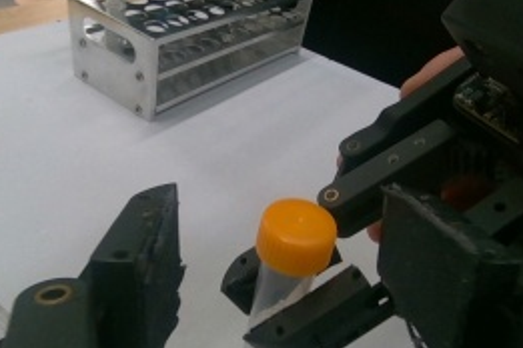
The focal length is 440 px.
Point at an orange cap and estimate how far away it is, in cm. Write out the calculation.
Pixel: (297, 235)
Edge pixels: (261, 227), (332, 248)
Span in pixels = √((332 − 261)² + (248 − 227)²) = 74 px
Actual span ≈ 2.0 cm
Distance = focal length × actual span / span in pixels = 440 × 2.0 / 74 = 11.9 cm
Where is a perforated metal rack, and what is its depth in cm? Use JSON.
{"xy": [197, 27], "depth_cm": 35.0}
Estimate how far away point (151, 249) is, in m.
0.081
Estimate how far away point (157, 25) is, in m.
0.340
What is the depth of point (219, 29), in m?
0.380
